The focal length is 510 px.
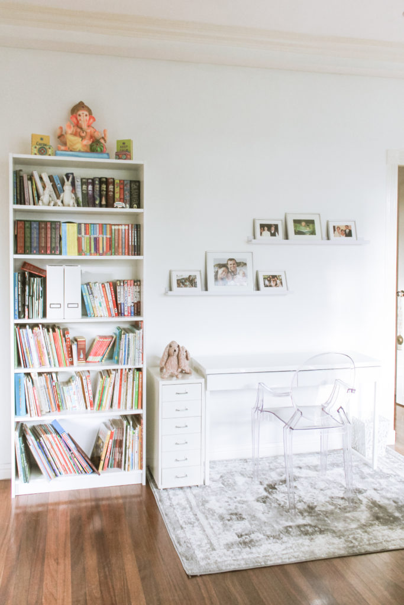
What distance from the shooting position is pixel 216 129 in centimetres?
350

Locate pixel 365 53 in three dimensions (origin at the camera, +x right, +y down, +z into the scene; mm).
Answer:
(1122, -1713, 3504)

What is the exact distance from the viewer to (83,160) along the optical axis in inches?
119

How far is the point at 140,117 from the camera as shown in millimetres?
3369

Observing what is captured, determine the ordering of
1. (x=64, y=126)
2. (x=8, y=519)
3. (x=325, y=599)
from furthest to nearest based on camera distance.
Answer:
(x=64, y=126) > (x=8, y=519) > (x=325, y=599)

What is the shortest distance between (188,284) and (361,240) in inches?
51.9

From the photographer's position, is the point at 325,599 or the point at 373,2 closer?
the point at 325,599

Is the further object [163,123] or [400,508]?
[163,123]

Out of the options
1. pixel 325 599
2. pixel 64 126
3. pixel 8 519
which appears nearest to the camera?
pixel 325 599

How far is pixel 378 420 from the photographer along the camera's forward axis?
3506 millimetres

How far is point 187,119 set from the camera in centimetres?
345

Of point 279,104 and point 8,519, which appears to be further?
point 279,104

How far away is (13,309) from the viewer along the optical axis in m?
2.96

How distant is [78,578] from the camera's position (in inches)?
86.4

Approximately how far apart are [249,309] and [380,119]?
173 cm

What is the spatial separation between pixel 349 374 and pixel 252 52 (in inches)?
85.2

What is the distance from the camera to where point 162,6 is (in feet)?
9.62

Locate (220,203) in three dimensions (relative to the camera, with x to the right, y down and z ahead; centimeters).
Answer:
(13, -69, 353)

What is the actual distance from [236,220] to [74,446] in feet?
6.02

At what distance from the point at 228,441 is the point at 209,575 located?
1.41 m

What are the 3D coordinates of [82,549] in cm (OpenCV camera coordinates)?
(-57, 117, 242)

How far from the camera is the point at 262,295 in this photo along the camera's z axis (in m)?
3.63

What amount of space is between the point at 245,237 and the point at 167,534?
1.98 metres
